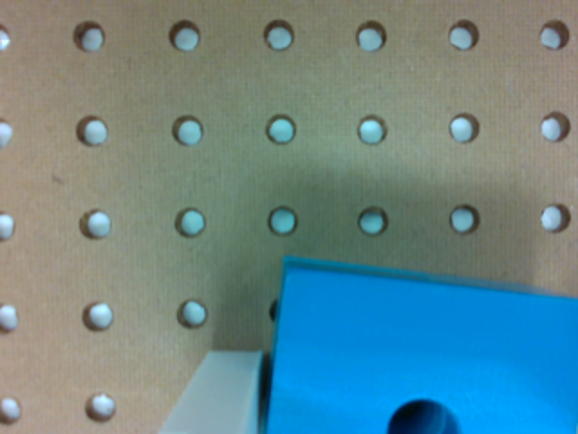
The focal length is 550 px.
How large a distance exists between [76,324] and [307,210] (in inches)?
2.76

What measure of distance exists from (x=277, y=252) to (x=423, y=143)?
0.050 meters

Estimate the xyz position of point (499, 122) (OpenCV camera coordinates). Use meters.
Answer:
(0.058, -0.026, 0.154)

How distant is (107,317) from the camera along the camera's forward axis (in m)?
0.152

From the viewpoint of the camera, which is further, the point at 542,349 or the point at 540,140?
the point at 540,140

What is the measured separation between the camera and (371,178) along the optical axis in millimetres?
153

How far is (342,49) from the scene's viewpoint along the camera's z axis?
0.497 feet

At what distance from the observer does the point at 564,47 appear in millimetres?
154

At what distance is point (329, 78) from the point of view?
0.498 ft

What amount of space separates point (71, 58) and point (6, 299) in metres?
0.067

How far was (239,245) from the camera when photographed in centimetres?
15.2

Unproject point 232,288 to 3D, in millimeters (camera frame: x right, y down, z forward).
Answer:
(-16, 20, 153)

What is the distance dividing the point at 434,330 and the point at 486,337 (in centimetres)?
1.2

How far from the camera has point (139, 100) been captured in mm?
150

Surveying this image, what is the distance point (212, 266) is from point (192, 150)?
1.26 inches

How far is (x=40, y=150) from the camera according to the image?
0.150 meters

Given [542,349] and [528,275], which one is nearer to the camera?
[542,349]

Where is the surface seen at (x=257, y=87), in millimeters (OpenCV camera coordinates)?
(-9, -35, 151)

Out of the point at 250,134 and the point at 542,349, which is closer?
the point at 542,349

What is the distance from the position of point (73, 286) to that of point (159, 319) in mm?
25

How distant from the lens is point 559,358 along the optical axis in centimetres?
12.6
